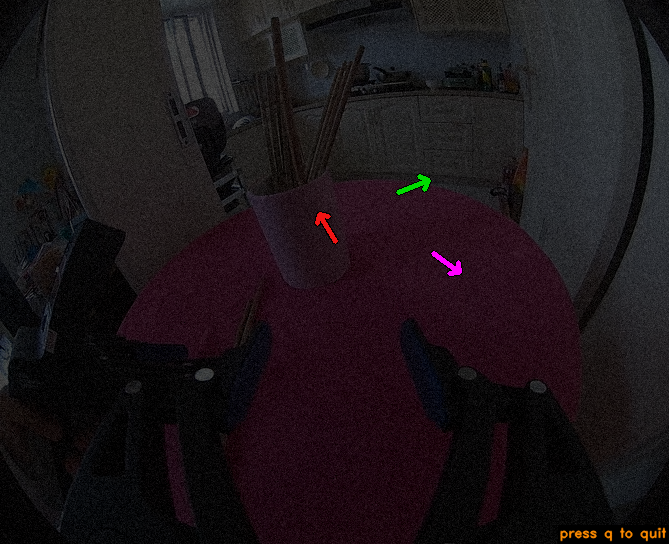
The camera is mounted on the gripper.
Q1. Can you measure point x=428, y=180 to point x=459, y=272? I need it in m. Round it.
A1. Estimated: 2.0 meters.

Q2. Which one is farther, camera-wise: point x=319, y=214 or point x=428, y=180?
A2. Point x=428, y=180.

